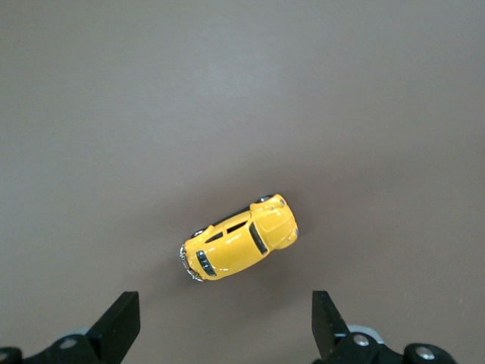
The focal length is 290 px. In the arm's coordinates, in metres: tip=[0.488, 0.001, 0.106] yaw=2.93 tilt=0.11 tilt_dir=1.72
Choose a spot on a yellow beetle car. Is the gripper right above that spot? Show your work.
Yellow beetle car: pixel (236, 242)
Going straight down, the gripper lands at: (228, 240)
Error right in the picture ≈ 0.006 m
Error up in the picture ≈ -0.002 m
Picture right, in the arm's axes = (cos(yaw), sin(yaw)) = (cos(2.93), sin(2.93)) = (-0.978, 0.210)
Picture up, in the arm's axes = (-sin(yaw), cos(yaw)) = (-0.210, -0.978)
Move = error right × picture right + error up × picture up = 0.006 × (-0.978, 0.210) + (-0.002) × (-0.210, -0.978) = (-0.005, 0.003) m
Target = tip + move = (0.488, 0.001) + (-0.005, 0.003) = (0.483, 0.004) m
Length of the move = √((-0.005)² + 0.003²) = 0.006 m
Lined up (within 0.02 m)? 0.006 < 0.02, so yes
